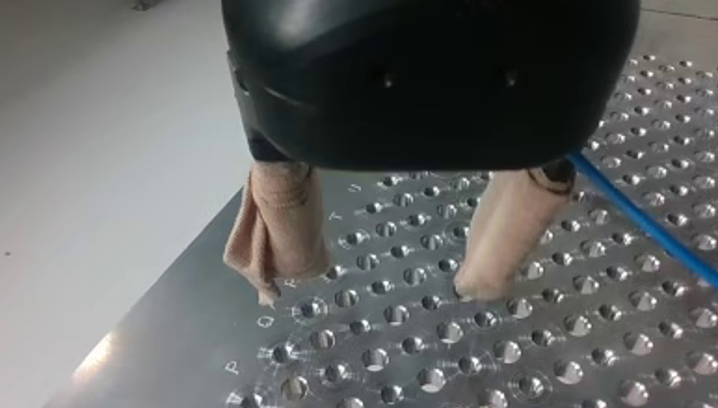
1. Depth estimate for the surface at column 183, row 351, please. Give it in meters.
0.197 meters.
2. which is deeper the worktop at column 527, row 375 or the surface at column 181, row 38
The surface at column 181, row 38.
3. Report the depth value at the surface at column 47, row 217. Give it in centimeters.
125.3 centimeters.
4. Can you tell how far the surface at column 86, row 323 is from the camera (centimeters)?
103.4 centimeters.
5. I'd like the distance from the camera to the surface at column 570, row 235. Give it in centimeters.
23.1 centimeters.
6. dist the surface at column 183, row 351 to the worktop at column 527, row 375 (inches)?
4.6 inches.
